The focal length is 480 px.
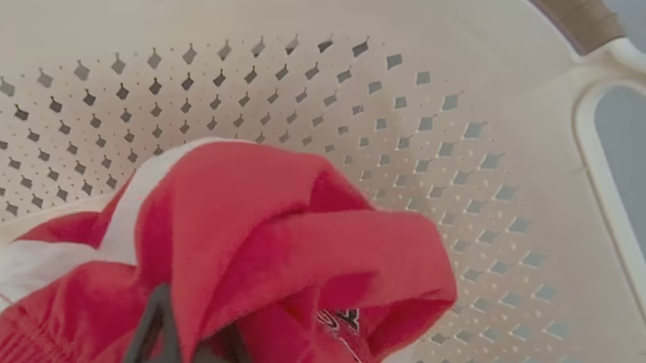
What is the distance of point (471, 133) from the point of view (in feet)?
0.666

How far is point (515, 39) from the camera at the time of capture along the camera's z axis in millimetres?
179

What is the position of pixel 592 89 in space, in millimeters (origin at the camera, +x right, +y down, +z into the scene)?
(79, -27, 168)

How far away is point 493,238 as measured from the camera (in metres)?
0.205

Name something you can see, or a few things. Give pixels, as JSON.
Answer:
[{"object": "red clothes", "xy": [280, 233]}]

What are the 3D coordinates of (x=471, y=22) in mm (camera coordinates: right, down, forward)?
(48, -53, 183)

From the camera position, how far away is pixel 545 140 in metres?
0.184

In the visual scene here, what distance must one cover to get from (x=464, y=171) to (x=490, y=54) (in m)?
0.046

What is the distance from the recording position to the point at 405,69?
0.671ft

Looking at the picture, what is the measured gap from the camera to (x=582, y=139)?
0.174 meters

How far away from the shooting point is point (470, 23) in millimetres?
183

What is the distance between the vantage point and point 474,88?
195 millimetres
